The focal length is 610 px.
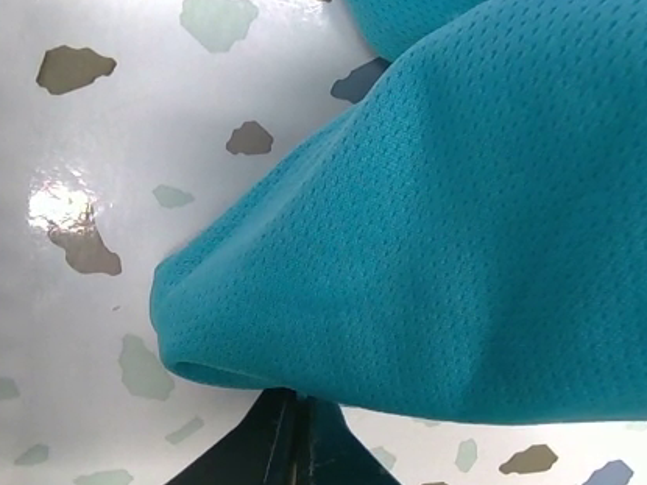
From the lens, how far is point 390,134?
0.261 ft

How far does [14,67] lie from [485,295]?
0.103 meters

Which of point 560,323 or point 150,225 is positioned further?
point 150,225

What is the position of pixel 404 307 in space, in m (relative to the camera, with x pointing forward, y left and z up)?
(0.083, -0.011, -0.009)

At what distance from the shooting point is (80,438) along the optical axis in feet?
0.488

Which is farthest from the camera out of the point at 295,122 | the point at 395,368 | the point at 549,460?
the point at 549,460

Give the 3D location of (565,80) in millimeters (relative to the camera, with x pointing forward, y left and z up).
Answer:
(66, -26, 17)

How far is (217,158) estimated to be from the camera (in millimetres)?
136

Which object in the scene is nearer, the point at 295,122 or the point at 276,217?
the point at 276,217

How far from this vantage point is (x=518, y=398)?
8.0 cm

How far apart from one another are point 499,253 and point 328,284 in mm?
25

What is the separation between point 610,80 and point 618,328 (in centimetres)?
2.8

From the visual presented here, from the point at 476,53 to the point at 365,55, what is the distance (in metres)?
0.068

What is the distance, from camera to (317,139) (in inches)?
5.22

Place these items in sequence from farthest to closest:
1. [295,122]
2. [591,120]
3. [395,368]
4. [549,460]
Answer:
[549,460] > [295,122] > [395,368] > [591,120]

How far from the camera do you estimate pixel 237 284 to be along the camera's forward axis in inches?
3.74

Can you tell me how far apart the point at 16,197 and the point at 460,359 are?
0.329 ft

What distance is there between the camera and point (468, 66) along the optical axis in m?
0.072

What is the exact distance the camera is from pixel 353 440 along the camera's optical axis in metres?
0.098

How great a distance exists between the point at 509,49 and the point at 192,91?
0.261 feet

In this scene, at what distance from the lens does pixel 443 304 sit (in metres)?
0.081

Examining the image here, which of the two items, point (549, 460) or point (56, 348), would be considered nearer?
point (56, 348)

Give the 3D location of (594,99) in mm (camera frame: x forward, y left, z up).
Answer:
(65, -29, 15)
